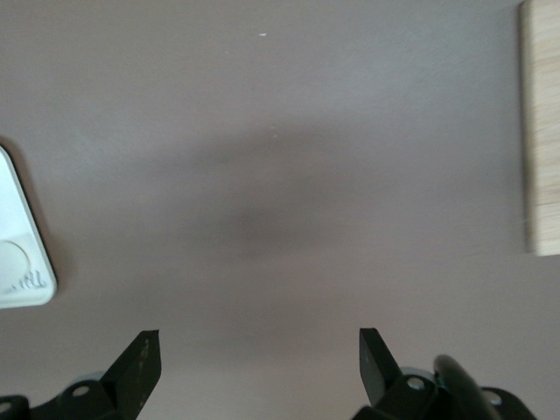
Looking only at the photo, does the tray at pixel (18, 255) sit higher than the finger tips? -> Yes
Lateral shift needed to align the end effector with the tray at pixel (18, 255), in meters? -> 0.328 meters to the left
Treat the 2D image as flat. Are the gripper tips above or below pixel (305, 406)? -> Above
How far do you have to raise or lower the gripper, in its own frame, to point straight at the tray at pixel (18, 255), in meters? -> 0.028 meters down
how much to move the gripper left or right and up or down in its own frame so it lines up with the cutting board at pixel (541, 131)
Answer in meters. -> 0.251 meters to the right, 0.116 meters up
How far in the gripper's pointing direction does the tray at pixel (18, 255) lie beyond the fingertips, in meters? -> Approximately 0.273 meters
